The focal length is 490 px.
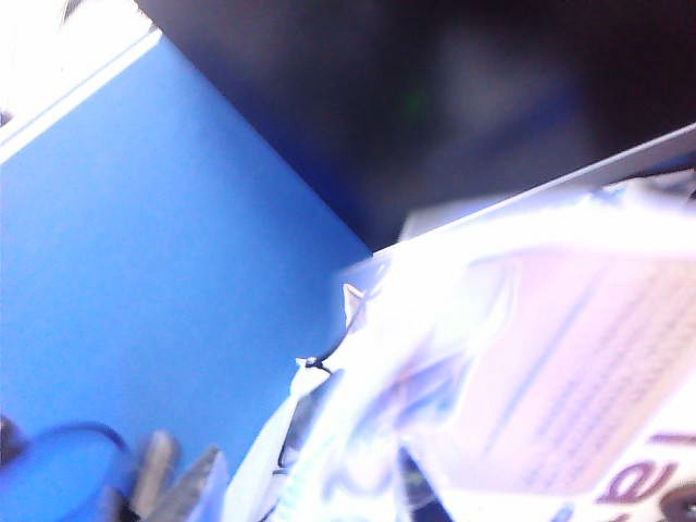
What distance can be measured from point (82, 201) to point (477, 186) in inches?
15.59

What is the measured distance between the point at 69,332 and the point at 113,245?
0.316 feet

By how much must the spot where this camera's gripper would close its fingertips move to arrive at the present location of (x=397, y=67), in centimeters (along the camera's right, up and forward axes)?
(3.6, 15.6, 21.3)

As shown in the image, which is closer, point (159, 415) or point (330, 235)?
point (159, 415)

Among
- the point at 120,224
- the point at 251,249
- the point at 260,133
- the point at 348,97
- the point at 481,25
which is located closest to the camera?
the point at 481,25

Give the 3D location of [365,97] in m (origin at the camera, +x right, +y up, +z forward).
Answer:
(0.008, 0.109, 0.332)

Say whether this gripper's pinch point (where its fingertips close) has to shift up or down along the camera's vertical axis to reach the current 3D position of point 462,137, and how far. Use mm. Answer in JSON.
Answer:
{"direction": "up", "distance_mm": 118}

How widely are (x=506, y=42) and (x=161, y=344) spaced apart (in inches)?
17.70

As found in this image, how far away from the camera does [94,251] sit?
50.8 centimetres

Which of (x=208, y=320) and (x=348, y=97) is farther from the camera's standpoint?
(x=208, y=320)

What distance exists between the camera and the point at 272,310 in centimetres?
62.8

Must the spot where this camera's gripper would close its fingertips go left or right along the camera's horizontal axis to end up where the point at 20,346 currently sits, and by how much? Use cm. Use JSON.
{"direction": "left", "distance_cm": 30.2}

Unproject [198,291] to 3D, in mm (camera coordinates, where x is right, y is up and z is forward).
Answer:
(-180, -38, 572)

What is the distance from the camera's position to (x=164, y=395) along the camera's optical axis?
0.539 metres

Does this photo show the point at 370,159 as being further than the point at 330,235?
No

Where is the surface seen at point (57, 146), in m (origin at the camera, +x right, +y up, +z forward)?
(-0.297, 0.113, 0.497)

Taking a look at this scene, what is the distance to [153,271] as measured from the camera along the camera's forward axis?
543 millimetres

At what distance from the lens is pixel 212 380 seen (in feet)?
1.878

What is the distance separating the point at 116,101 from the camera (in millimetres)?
535

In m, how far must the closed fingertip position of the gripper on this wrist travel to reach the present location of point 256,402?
0.538

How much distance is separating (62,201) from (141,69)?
17.5cm

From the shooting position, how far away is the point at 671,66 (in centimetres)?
25.5

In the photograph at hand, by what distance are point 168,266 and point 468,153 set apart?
1.204 feet

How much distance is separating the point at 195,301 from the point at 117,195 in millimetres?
141

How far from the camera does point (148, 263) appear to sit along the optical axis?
1.772ft

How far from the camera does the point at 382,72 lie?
1.031ft

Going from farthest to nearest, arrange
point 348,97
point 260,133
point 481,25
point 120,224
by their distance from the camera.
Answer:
1. point 120,224
2. point 260,133
3. point 348,97
4. point 481,25
